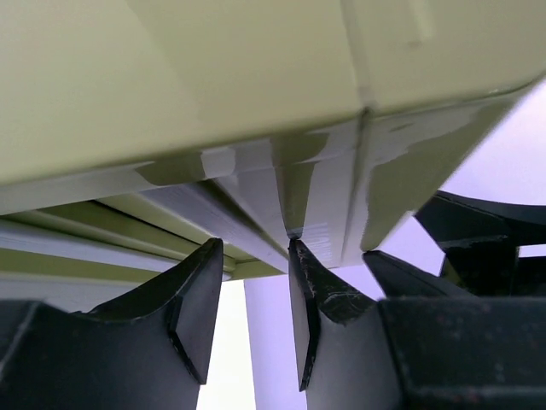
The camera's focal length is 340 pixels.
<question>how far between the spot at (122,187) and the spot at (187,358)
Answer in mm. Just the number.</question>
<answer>57</answer>
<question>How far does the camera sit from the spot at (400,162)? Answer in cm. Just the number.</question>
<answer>7.5</answer>
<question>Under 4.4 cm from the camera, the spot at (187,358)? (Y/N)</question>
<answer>N</answer>
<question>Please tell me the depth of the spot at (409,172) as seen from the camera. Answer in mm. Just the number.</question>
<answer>82</answer>
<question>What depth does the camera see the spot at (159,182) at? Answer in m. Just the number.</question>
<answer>0.069</answer>
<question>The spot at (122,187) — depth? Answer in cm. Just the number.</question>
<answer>7.0</answer>
